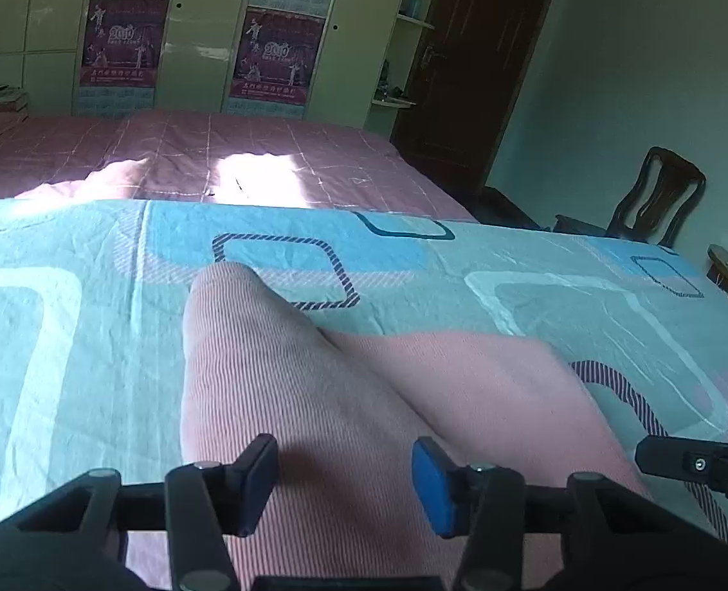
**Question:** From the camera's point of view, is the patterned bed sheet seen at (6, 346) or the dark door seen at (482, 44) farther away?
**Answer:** the dark door

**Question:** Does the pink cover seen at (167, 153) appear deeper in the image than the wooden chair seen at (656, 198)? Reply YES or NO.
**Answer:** NO

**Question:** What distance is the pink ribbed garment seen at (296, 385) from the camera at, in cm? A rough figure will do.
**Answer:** 18 cm

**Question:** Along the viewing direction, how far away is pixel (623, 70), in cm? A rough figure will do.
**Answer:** 237 cm

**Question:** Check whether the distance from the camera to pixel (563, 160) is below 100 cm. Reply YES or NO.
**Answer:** NO

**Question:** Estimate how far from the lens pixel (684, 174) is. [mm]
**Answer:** 1979 mm

